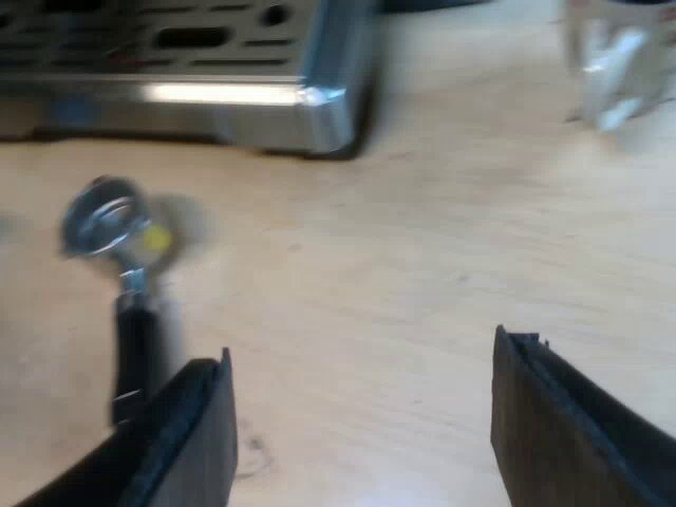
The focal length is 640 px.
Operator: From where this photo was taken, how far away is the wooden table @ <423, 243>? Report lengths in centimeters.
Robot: 38.6 cm
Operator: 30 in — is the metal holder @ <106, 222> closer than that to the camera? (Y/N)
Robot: Y
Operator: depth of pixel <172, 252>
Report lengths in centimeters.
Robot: 42.9 cm
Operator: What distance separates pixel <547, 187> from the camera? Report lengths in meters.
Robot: 0.384 m
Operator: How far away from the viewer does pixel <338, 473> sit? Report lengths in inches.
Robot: 13.2 in
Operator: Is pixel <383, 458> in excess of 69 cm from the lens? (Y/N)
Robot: N
